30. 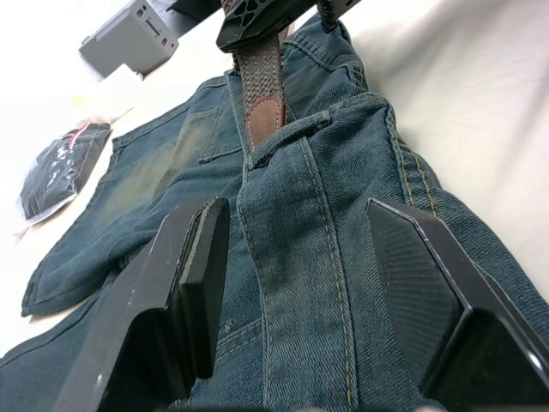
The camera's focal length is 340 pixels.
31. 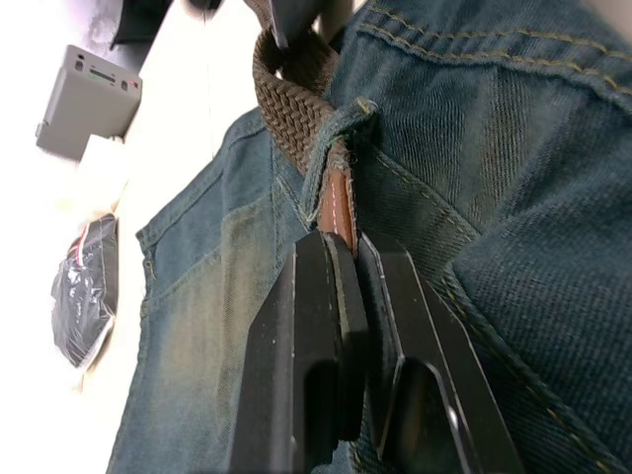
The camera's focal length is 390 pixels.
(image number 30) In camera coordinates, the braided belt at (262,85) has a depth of 8.7 inches.
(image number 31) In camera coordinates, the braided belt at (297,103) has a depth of 6.1 inches.
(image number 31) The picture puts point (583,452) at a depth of 2.7 inches.
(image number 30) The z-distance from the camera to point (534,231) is 4.7 inches.
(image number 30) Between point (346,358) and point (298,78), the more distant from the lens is point (298,78).
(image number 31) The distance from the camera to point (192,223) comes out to 11.9 inches.
